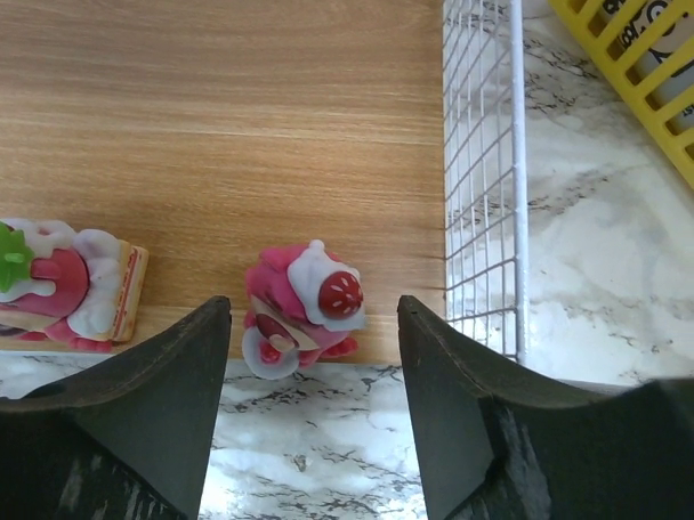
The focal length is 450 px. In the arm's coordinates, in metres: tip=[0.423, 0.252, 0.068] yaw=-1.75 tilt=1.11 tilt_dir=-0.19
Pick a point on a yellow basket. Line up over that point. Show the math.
Yellow basket: at (637, 53)
Where the gripper would land: (313, 307)
Error right in the image ≈ 0.138 m
Error up in the image ≈ 0.108 m
Image right, in the arm's axes = (cos(yaw), sin(yaw)) = (cos(-1.75), sin(-1.75)) = (-0.178, -0.984)
Image up, in the arm's axes = (-sin(yaw), cos(yaw)) = (0.984, -0.178)
Move = error right * image right + error up * image up = 0.138 * (-0.178, -0.984) + 0.108 * (0.984, -0.178) = (0.082, -0.155) m
New position = tip + move = (0.423, 0.252) + (0.082, -0.155) = (0.505, 0.097) m
Length of the move = sqrt(0.082^2 + (-0.155)^2) = 0.175 m
Lined up before moving (within 0.02 m)? 0.175 >= 0.02, so no
